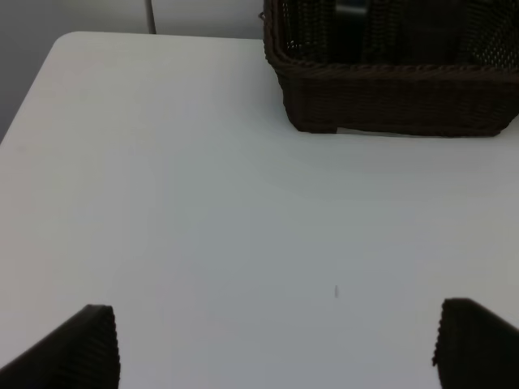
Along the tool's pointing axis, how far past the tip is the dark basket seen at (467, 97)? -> Still 0.378 meters.
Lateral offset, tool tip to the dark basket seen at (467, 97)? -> About 0.197 meters right.
